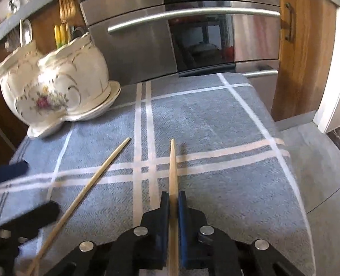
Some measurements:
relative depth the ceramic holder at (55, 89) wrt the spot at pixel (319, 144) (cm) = -52.1
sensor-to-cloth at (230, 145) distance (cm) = 16.1
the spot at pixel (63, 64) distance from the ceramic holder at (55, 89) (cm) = 3.4
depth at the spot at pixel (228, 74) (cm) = 26.7
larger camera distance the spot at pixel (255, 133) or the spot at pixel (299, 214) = spot at pixel (255, 133)
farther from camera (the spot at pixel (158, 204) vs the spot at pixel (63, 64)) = spot at pixel (63, 64)
